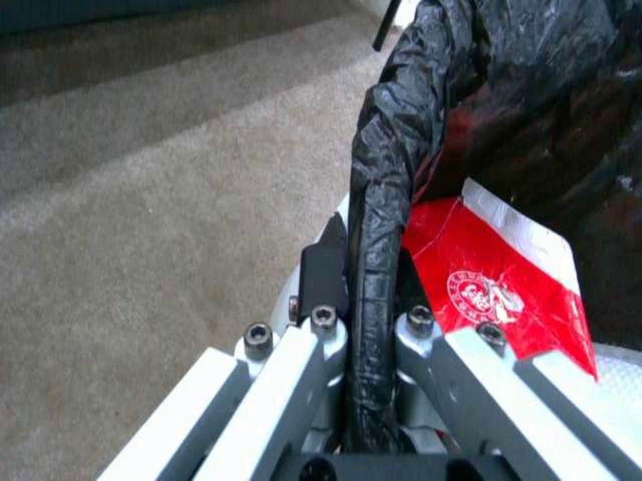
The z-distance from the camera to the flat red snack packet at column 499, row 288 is 20.1 cm.
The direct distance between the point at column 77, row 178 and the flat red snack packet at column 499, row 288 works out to 54.1 cm.
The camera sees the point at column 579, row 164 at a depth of 20.3 cm.
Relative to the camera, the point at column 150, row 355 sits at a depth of 41.5 cm.
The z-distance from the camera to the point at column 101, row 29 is 59.5 cm.
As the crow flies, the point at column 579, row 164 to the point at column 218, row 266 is 43.4 cm.
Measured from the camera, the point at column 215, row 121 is 60.0 cm away.
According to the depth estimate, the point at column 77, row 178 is 46.9 cm from the camera.
